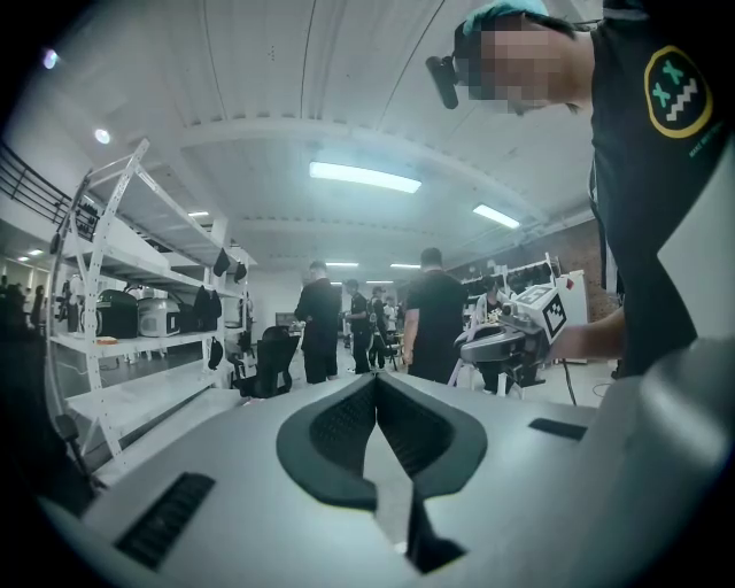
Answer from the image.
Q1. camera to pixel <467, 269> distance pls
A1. That's 445 centimetres.

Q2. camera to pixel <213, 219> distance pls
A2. That's 201 centimetres.

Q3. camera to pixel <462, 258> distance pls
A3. That's 460 centimetres.

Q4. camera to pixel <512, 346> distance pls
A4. That's 20 centimetres.

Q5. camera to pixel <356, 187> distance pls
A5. That's 221 centimetres.

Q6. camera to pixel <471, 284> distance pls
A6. That's 426 centimetres.

